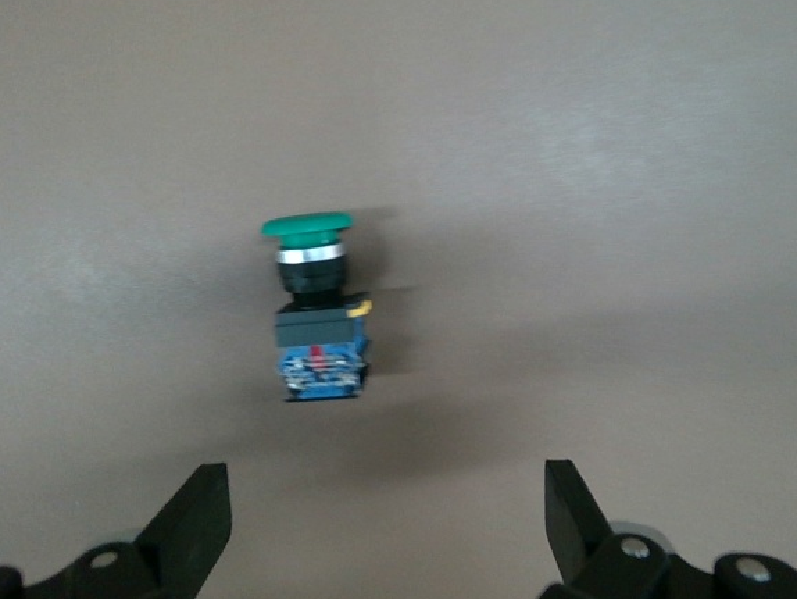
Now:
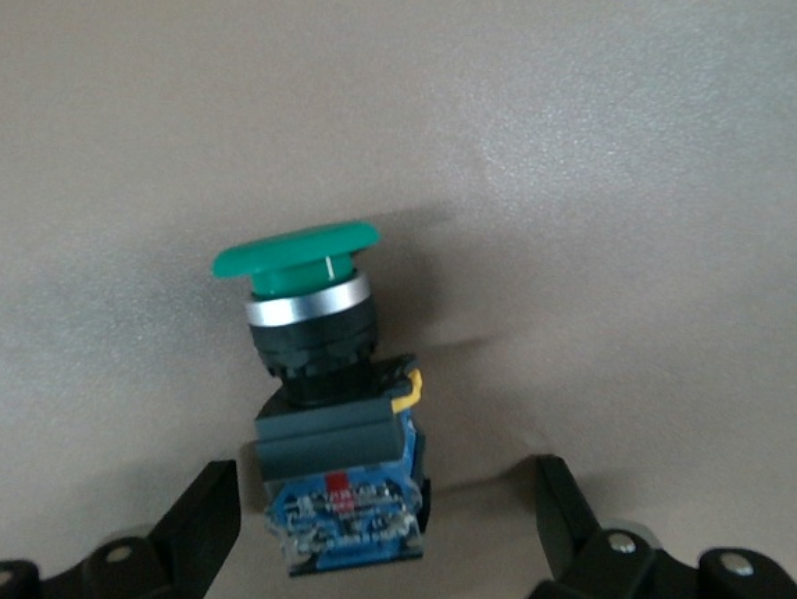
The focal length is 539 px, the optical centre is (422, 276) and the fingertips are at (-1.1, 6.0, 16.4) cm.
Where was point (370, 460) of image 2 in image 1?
[334, 341]
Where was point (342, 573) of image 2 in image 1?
[314, 402]
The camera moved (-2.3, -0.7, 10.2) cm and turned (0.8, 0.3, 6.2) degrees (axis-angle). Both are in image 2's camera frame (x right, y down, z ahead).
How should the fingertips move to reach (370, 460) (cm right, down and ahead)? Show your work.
Same point in image 1: (334, 341)
Lens distortion: small
Without the rotation = (334, 341) rotated by (-0.8, -0.3, -6.2) degrees = (339, 358)
Disparity in y = 358 - 460 = -102 px
Pixels from centre = 358 - 276 = 82 px
Depth = (focal length * move down - pixels from centre * move ahead) / disparity = (539 * (-0.7) - 82 * 10.2) / (-102) = (-377.3 - 836.4) / (-102) = -1213.7 / (-102) = 11.9 cm
Right of the camera = (x - centre x) * depth / focal length = (370 - 422) * 11.9 / 539 = -1.1 cm
Down from the camera = (y - centre y) * depth / focal length = (460 - 276) * 11.9 / 539 = 4.1 cm
From the fingertips = (right, down, depth) - fingertips = (-1.1, 4.1, 11.9) - (-1.1, 6.0, 16.4) = (0.0, -1.9, -4.5) cm
Would the fingertips close on that exact spot? no
